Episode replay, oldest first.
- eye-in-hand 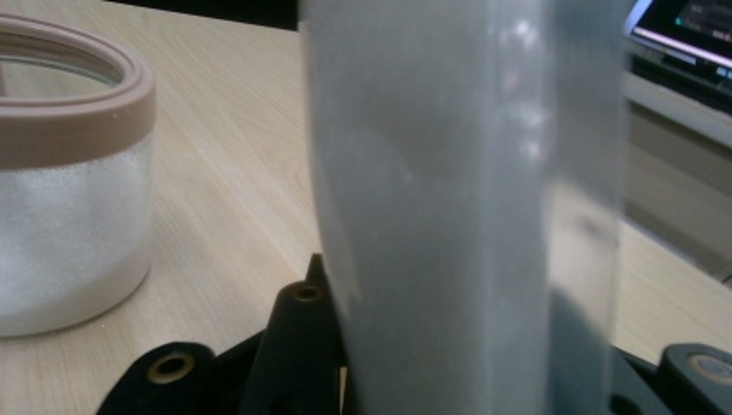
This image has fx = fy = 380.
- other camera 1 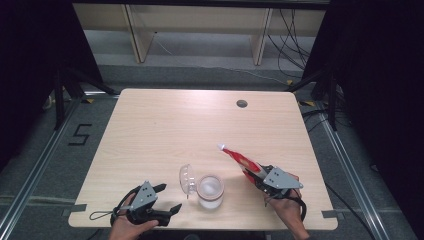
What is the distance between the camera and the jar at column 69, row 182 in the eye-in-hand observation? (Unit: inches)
4.4 inches.
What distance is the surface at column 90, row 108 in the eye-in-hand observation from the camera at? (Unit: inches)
4.1 inches.
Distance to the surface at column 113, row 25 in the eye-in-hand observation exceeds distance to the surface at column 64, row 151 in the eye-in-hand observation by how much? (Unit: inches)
11.2 inches.
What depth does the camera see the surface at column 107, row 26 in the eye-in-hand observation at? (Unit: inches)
15.0 inches.
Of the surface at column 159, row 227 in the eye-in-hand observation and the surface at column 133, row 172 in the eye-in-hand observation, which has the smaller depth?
The surface at column 133, row 172 in the eye-in-hand observation.
